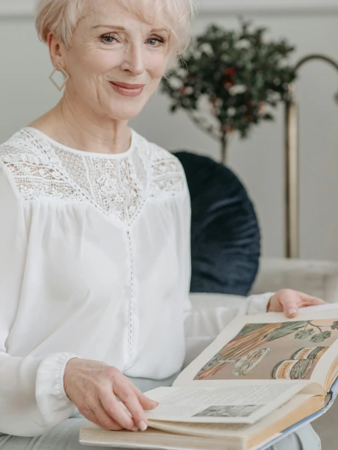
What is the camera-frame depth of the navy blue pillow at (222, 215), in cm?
242.9
